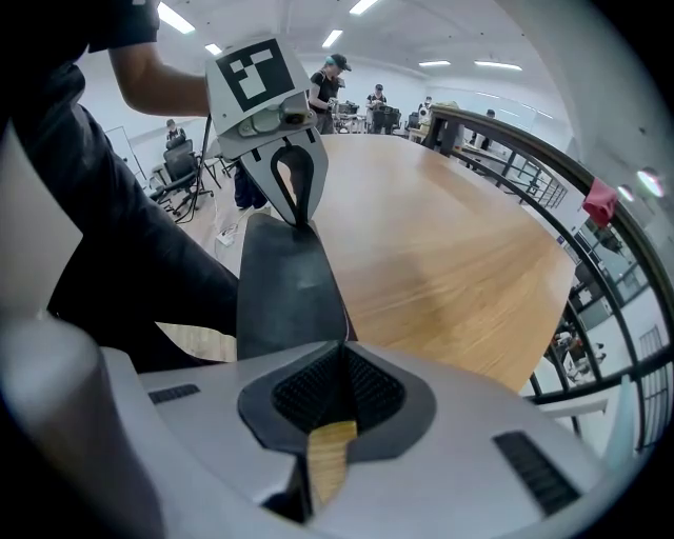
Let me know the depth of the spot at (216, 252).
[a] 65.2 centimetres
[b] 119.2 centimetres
b
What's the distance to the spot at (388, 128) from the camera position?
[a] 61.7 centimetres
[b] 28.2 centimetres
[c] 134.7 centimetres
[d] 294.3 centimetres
d
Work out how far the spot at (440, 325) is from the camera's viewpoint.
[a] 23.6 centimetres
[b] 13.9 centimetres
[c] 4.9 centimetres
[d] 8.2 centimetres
b
